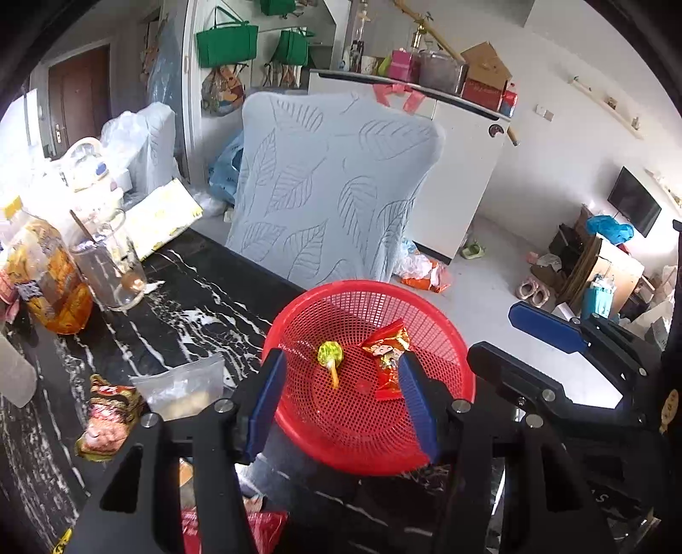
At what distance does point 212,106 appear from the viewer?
134.3 cm

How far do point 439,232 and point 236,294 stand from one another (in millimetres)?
1450

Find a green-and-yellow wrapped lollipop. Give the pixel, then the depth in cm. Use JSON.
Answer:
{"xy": [329, 355], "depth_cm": 23.1}

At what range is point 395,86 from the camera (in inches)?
40.28

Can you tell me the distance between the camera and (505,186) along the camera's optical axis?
6.333 ft

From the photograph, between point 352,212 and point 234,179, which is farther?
point 234,179

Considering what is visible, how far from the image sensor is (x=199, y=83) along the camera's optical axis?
1.18 meters

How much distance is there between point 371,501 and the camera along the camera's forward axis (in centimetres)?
16.3

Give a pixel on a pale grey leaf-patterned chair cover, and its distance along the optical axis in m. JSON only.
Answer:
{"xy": [333, 196], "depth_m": 0.491}

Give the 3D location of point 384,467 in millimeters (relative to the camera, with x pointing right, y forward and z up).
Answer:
(29, 139, -115)

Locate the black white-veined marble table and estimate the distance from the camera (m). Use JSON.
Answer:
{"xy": [179, 298], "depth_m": 0.281}

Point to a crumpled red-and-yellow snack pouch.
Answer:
[109,420]

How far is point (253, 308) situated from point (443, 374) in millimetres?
214

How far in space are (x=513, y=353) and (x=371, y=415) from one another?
53.01 inches

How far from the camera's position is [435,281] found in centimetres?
141.8

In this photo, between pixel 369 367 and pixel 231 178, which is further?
pixel 231 178

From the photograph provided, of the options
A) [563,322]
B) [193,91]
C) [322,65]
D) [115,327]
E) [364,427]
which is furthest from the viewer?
[322,65]

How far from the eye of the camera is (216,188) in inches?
57.86

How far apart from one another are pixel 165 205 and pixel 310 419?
0.37 m

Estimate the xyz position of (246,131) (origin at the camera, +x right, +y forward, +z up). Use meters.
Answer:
(-0.211, 0.488, 0.355)

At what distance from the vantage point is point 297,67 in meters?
1.75
